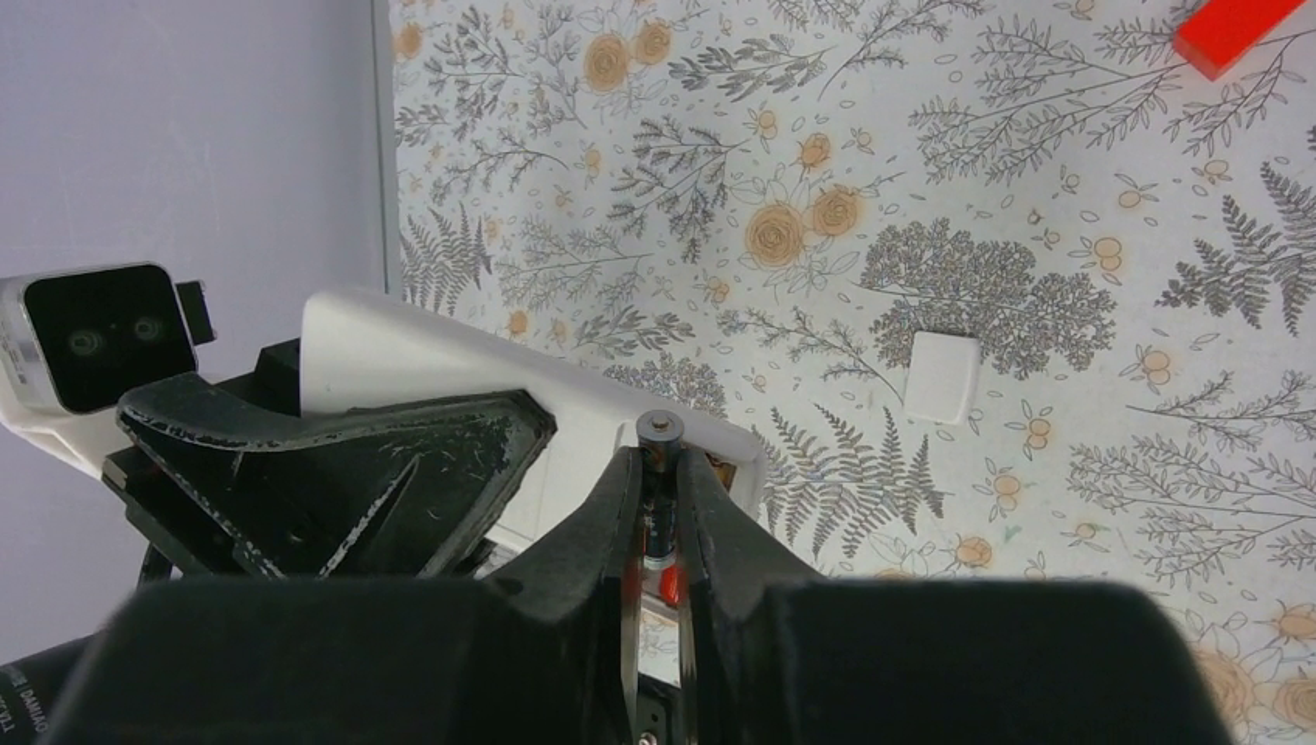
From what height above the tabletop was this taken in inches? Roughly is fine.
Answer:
It's 16 in up.
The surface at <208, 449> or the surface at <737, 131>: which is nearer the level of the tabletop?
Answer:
It's the surface at <737, 131>.
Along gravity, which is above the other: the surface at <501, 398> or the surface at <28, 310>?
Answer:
The surface at <28, 310> is higher.
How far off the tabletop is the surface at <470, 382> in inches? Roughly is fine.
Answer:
It's 11 in up.
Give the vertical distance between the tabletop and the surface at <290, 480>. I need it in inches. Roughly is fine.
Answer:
It's 12 in up.
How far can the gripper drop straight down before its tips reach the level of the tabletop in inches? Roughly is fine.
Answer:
I'd estimate 11 in.
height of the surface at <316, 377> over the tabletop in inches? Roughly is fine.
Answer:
It's 12 in up.
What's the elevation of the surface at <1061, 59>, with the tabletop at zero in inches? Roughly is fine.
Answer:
It's 0 in up.
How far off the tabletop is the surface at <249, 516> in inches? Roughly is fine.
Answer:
It's 12 in up.
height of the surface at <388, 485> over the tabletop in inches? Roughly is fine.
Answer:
It's 12 in up.
